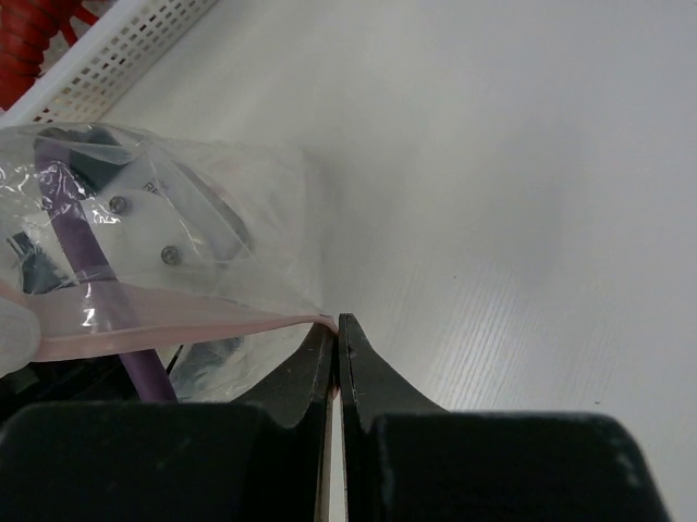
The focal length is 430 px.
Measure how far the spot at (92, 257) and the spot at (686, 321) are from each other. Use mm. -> 409
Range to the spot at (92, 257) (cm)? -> 12.2
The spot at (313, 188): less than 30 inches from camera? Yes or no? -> yes
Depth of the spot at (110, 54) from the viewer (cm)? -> 32.2
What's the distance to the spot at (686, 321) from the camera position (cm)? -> 33.7
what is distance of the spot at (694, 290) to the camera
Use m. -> 0.337
